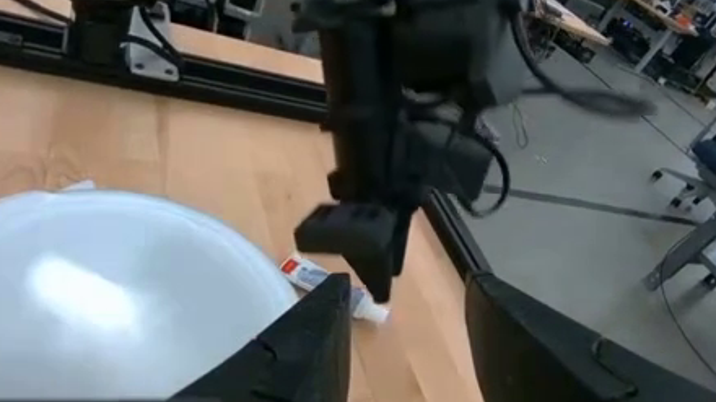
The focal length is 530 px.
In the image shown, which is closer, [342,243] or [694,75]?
[342,243]

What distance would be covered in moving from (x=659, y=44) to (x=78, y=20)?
593.0 cm

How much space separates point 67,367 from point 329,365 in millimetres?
74

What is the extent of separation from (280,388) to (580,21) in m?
3.206

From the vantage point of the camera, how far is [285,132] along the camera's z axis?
2.066 ft

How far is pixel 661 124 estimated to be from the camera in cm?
483.6

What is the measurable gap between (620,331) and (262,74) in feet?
6.852

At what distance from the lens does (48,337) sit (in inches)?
4.65

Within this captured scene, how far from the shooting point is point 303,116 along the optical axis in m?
0.664

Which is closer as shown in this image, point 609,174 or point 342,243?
point 342,243

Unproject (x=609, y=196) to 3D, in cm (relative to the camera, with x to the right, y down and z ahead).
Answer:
(154.6, -3.0, 323.1)

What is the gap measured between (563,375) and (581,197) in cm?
323.3

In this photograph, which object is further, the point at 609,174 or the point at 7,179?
the point at 609,174

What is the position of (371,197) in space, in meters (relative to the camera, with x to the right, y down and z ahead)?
(0.009, -0.002, 0.366)

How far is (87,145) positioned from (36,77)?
0.108 m

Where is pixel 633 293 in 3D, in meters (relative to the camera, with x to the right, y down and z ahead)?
(1.307, 0.440, 2.484)

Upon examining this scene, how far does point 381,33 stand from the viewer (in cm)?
32.8

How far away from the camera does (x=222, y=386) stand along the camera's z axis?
0.061 m

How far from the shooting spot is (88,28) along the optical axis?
517 millimetres

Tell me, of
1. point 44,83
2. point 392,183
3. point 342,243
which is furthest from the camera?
point 44,83

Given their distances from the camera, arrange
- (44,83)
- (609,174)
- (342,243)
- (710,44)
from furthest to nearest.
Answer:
(710,44) → (609,174) → (44,83) → (342,243)

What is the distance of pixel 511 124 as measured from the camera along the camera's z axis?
11.318ft

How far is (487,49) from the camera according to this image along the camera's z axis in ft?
0.956
